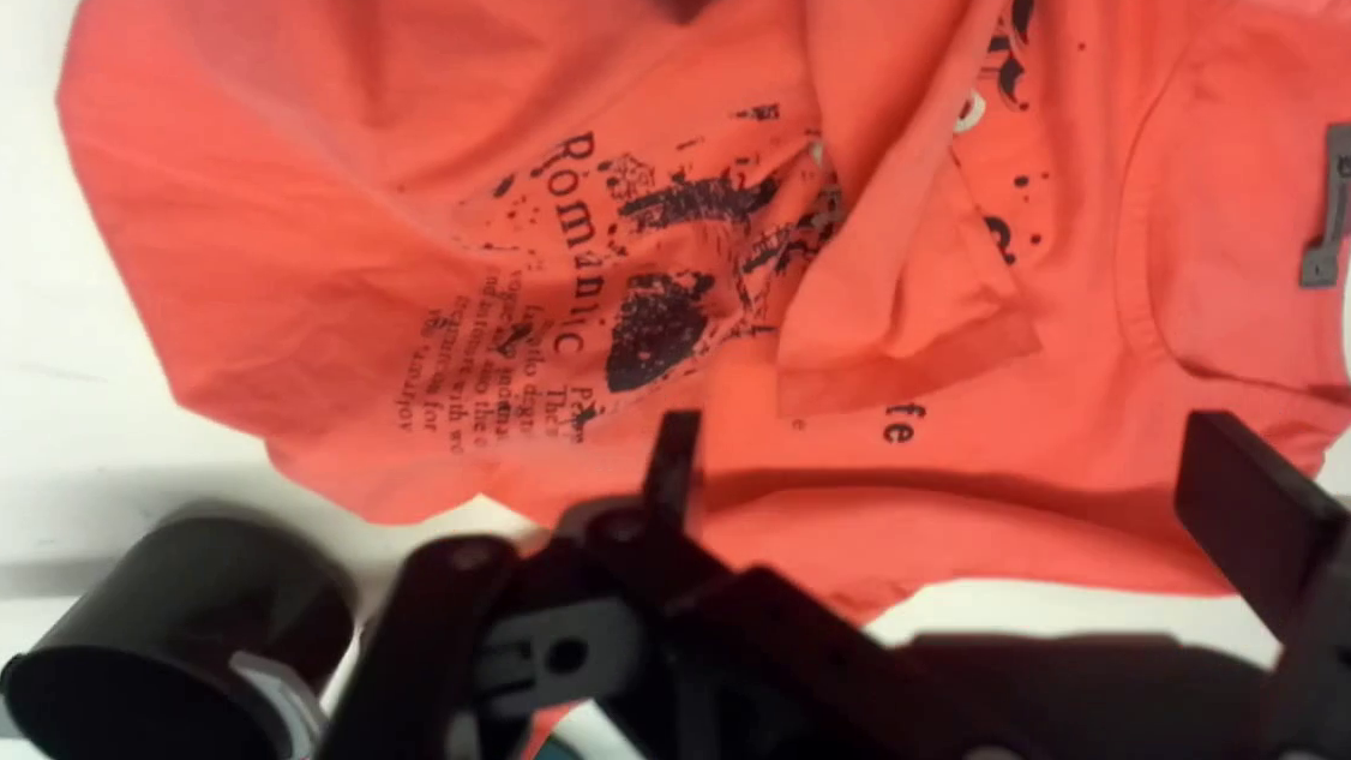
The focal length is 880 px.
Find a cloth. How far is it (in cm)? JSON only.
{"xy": [853, 179], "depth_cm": 28.6}
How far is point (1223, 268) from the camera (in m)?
0.33
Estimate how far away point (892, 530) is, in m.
0.39
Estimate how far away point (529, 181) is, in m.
0.29
